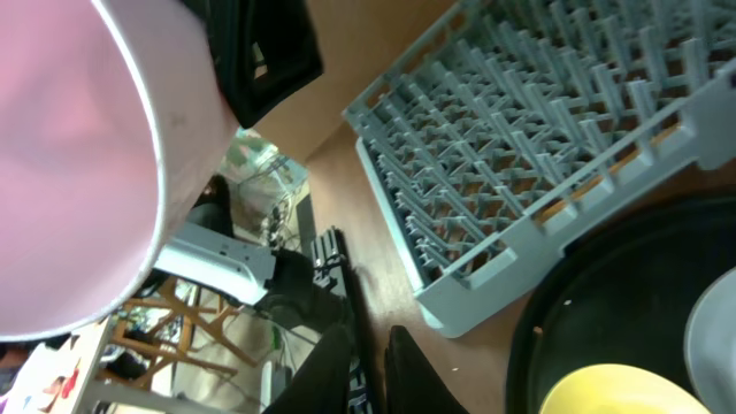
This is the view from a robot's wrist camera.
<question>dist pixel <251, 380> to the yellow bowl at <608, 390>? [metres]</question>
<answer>2.095m</answer>
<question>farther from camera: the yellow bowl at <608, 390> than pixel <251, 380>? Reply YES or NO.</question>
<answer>NO</answer>
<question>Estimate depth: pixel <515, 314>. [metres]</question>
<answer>0.416m</answer>
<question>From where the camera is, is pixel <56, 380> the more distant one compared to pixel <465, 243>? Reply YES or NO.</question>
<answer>YES</answer>
